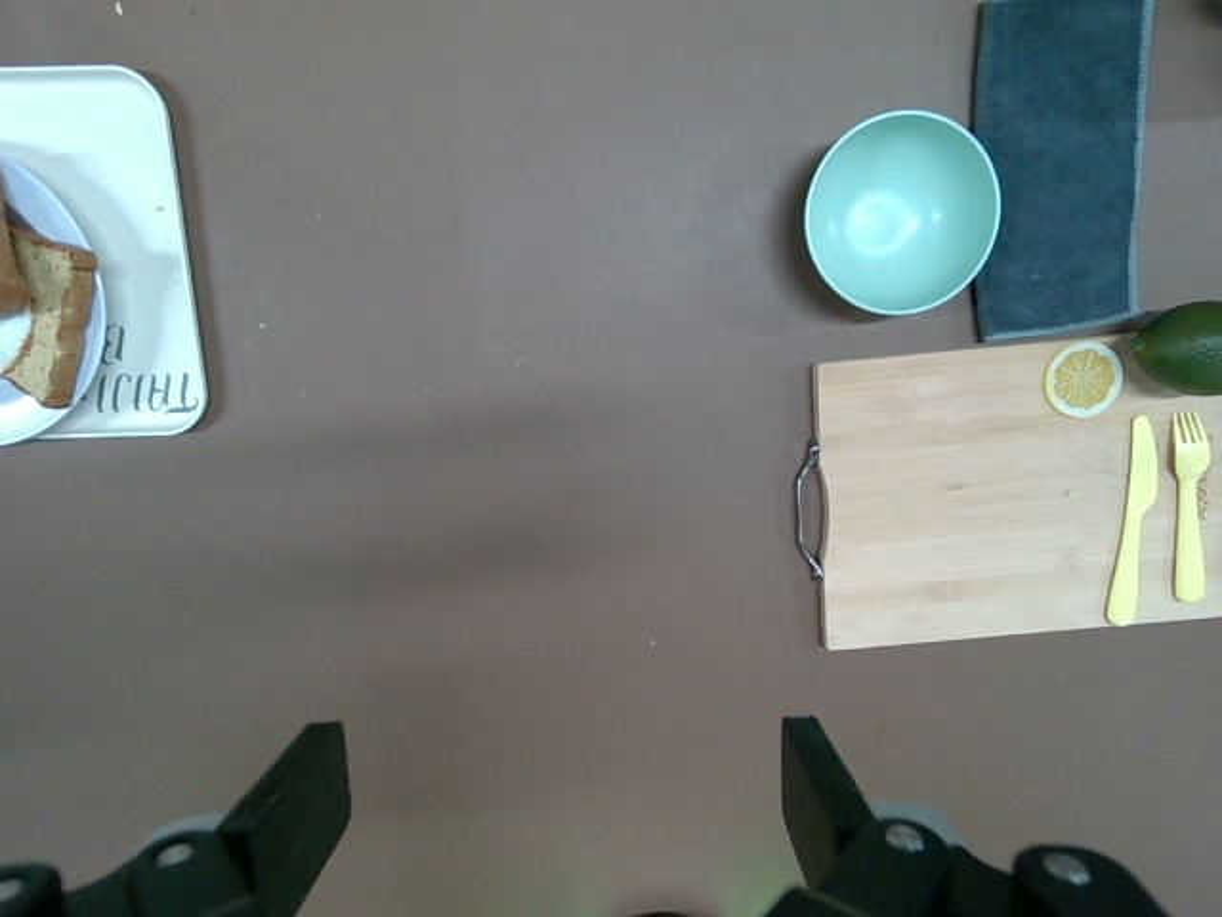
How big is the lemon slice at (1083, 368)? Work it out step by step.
Physical size ≈ 5.8 cm
Opposite edges: (1083, 341), (1083, 417)
Size in the image = 417 − 341 = 76 px
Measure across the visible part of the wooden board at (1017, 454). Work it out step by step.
Physical size ≈ 23.3 cm
Opposite edges: (1009, 347), (1030, 630)
Size in the image = √((1030 − 1009)² + (630 − 347)²) = 284 px
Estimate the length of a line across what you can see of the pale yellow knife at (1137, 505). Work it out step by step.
Physical size ≈ 16.6 cm
Opposite edges: (1121, 626), (1149, 423)
Size in the image = √((1149 − 1121)² + (626 − 423)²) = 205 px
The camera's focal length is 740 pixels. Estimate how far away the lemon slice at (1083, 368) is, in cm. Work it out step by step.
Depth = focal length × physical size / size in the image = 740 × 5.8 / 76 = 56.5 cm
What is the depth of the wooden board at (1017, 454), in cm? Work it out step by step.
Depth = focal length × physical size / size in the image = 740 × 23.3 / 284 = 60.7 cm
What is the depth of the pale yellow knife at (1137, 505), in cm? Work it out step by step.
Depth = focal length × physical size / size in the image = 740 × 16.6 / 205 = 59.9 cm
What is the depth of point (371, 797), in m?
0.644
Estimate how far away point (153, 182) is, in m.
0.541
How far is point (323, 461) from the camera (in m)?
0.585
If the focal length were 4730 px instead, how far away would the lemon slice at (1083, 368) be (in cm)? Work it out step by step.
Depth = focal length × physical size / size in the image = 4730 × 5.8 / 76 = 361.0 cm
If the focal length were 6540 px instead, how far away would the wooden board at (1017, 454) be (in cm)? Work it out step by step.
Depth = focal length × physical size / size in the image = 6540 × 23.3 / 284 = 536.6 cm
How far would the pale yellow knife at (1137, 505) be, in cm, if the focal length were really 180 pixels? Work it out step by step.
Depth = focal length × physical size / size in the image = 180 × 16.6 / 205 = 14.6 cm
